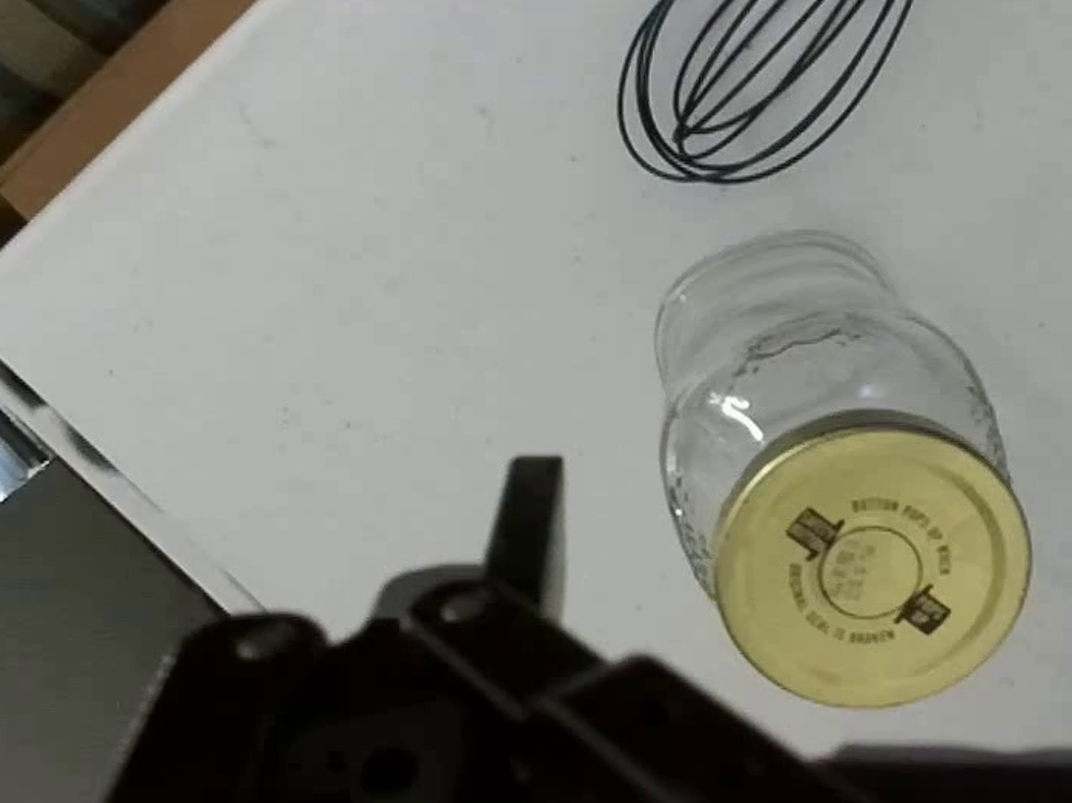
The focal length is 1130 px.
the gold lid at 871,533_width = 6.4 centimetres
